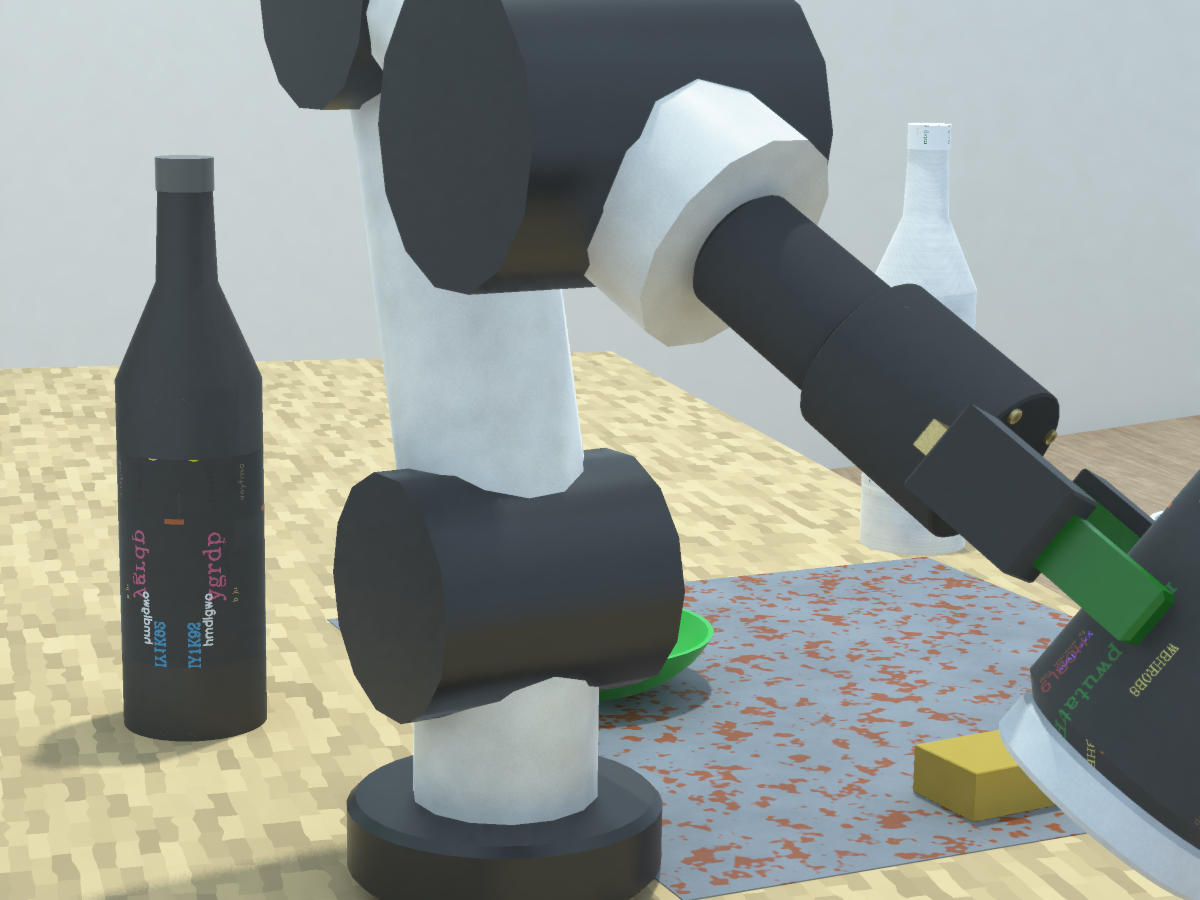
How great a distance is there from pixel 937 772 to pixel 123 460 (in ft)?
1.45

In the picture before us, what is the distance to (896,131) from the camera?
17.912 feet

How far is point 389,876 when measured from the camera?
38.18 inches

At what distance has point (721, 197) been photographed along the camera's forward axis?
2.364 ft

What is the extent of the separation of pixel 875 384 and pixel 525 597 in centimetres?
29.5

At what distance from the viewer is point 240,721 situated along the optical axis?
47.29 inches

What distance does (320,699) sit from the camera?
4.149 ft

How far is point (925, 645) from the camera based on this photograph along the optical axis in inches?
54.58

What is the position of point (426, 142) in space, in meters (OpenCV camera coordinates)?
(-0.058, -0.103, 0.764)

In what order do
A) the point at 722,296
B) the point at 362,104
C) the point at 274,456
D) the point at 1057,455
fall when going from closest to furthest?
the point at 722,296
the point at 362,104
the point at 274,456
the point at 1057,455

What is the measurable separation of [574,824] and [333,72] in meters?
0.34

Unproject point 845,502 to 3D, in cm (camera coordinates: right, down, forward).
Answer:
(19.2, 4.1, 178.3)

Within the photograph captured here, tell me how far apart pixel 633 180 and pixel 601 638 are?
0.30 meters

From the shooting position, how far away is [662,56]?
73.1cm

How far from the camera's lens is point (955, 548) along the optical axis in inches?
64.06

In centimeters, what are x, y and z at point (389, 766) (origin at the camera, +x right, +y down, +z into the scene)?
(-9.7, 14.6, 104.9)

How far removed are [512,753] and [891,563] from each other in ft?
2.18

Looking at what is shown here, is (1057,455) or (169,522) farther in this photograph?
(1057,455)

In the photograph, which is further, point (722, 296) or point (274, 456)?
point (274, 456)

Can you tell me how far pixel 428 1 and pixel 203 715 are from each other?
54.2 cm

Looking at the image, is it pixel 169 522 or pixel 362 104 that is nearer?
pixel 362 104

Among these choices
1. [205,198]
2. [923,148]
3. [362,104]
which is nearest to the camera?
[362,104]

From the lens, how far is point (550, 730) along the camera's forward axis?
3.198 ft
